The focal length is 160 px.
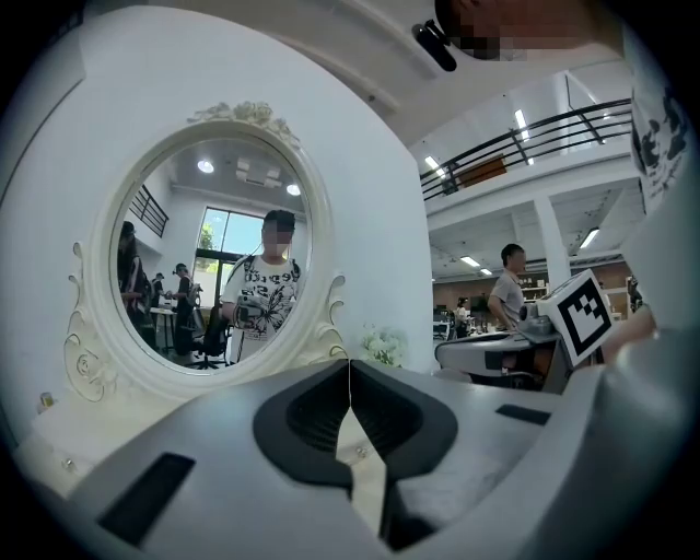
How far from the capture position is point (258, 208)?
1.151 feet

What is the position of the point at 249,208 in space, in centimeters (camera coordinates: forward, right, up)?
(34.0, -23.5, 17.0)

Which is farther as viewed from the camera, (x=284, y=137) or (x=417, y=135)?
(x=417, y=135)

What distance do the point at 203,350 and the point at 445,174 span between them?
3.923m

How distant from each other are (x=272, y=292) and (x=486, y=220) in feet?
10.395

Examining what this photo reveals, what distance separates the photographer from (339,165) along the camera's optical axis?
0.485m

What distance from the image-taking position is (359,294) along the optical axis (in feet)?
1.570

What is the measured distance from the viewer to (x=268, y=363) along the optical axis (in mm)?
284

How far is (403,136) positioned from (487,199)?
2.952 meters

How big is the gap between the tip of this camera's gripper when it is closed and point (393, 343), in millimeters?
289

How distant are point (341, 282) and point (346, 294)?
0.053 metres

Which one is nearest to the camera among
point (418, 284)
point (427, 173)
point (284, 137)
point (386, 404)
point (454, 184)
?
point (386, 404)

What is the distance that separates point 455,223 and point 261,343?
3071 millimetres

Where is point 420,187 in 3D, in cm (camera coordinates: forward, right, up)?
(91.4, 44.8, 58.0)

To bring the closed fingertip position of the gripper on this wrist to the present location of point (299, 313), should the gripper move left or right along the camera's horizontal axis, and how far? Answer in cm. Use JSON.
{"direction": "left", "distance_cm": 11.5}

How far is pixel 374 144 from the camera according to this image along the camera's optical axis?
2.123 ft

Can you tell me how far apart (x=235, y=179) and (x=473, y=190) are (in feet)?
9.867

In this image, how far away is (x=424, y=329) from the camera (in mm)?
724

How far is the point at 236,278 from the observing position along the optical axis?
31.3 cm

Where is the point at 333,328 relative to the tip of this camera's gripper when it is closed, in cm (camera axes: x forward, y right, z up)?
(27.0, -4.6, -6.2)

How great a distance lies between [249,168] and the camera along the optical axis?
13.25 inches

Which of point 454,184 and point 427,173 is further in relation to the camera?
point 427,173

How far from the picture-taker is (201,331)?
254mm

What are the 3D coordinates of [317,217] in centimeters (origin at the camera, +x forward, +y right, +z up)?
(38.8, -7.7, 15.4)

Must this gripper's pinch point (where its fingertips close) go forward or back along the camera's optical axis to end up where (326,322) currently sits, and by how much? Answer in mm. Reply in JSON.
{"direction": "forward", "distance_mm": 268}

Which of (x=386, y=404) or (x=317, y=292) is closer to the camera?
(x=386, y=404)

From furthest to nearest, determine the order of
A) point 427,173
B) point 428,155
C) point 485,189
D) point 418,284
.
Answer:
point 428,155, point 427,173, point 485,189, point 418,284
